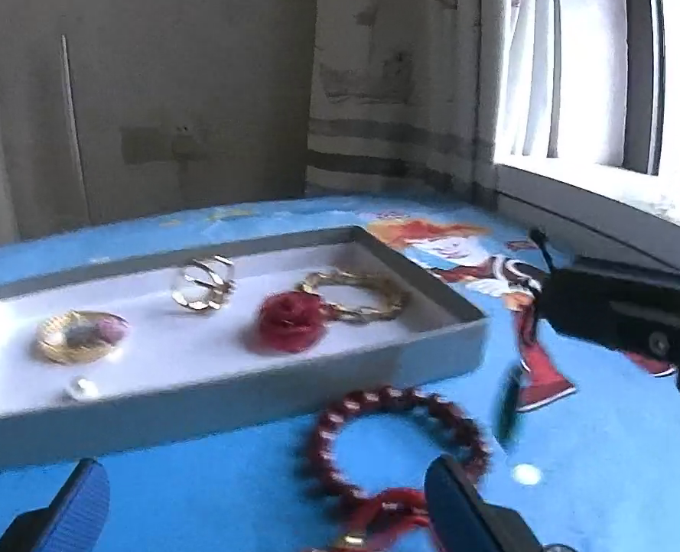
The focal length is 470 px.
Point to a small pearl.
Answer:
[84,386]

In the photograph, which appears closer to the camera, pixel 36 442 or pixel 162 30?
pixel 36 442

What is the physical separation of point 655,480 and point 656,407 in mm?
65

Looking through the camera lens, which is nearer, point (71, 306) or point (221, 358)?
point (221, 358)

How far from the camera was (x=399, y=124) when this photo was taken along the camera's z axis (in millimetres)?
790

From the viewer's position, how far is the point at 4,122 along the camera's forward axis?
77.6 centimetres

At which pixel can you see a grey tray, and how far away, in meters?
(193, 394), 0.187 meters

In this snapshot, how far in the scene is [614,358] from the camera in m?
0.274

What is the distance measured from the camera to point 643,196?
1.565 feet

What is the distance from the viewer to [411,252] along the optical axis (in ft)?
1.413

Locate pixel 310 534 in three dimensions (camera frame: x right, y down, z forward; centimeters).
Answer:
(-0.9, 9.3, 15.2)

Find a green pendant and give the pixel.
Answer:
(509, 409)

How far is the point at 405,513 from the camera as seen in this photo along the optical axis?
0.511 ft

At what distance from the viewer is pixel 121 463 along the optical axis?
0.177 metres

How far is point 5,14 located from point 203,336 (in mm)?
950

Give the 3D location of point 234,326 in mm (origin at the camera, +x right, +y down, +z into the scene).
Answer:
(-66, 31, 289)

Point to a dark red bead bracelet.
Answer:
(396,439)

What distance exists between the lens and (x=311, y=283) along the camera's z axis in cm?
33.7

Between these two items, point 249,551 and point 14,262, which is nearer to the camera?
point 249,551

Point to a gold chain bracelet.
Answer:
[358, 294]

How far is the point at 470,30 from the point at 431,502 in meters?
0.601

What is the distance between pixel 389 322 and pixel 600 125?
702 mm

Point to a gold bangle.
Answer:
[75, 336]
